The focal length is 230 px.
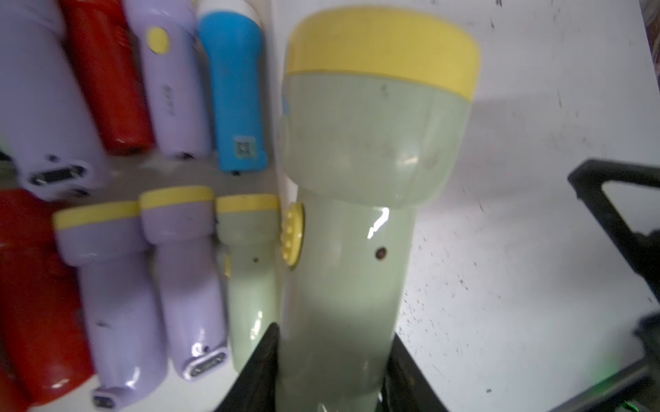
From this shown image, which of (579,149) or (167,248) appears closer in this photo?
(167,248)

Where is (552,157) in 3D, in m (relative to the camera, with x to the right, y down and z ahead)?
(0.287, -0.053, 0.297)

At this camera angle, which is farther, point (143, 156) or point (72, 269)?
point (143, 156)

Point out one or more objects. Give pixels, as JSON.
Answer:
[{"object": "pale green flashlight", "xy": [350, 231]}]

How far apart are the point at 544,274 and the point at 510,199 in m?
0.095

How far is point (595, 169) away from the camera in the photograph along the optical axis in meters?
0.131

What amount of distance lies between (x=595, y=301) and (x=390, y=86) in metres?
0.433

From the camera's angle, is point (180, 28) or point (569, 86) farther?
point (569, 86)

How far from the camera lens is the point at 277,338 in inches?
3.42

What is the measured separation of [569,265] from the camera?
0.289m

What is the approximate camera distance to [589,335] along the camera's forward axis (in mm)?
288

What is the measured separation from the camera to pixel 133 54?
169mm

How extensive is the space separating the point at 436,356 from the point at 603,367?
0.244 m

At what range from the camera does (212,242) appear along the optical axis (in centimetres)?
16.7

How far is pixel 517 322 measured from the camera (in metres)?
0.263

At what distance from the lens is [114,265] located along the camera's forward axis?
14.4 cm

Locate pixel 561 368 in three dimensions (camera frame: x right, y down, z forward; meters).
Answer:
(0.276, 0.185, 0.273)

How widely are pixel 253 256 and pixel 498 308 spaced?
27.1 cm
